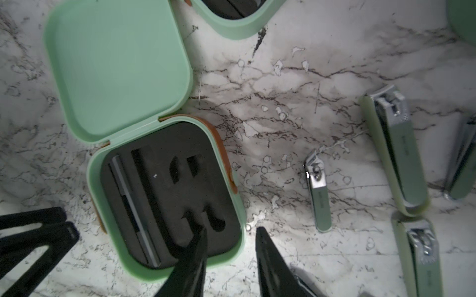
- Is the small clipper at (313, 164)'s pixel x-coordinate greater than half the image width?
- yes
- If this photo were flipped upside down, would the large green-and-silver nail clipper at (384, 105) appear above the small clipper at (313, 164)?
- no
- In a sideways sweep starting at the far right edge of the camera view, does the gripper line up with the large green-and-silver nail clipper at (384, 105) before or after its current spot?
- before
